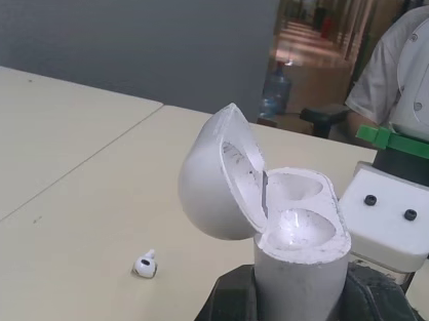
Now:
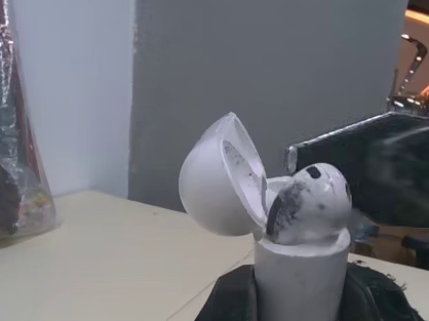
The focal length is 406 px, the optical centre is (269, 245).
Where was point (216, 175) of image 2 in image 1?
moved
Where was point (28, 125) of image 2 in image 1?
out of view
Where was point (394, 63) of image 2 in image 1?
out of view
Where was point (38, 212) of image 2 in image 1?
out of view
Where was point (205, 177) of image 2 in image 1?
moved
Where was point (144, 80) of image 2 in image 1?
out of view
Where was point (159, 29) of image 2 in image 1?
out of view
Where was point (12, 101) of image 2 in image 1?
out of view
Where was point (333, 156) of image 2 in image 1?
on the gripper
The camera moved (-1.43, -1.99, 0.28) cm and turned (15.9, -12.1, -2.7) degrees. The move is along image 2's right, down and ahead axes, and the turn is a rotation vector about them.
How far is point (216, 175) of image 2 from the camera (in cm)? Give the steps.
Match in image 1: it moved, so can't triangulate
Depth ≈ 7.4 cm
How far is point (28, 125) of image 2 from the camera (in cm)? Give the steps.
Match in image 1: out of view, so can't triangulate
Depth ≈ 55.5 cm
